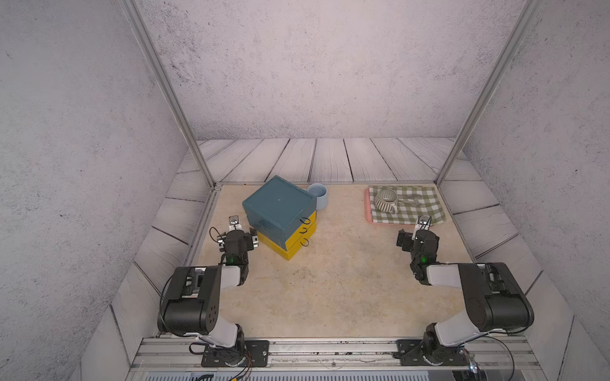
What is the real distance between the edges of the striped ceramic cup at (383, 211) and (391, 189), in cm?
12.1
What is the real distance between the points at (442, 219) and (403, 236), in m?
0.270
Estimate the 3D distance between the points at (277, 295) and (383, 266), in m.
0.420
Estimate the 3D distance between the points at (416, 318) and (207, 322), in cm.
68.5
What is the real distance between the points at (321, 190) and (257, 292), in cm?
51.3
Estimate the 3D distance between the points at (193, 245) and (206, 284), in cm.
65.1
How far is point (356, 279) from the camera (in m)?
0.906
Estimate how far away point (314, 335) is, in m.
0.787
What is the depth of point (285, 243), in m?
0.853
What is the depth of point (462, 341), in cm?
58.3
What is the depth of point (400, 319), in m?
0.815
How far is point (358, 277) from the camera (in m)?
0.910
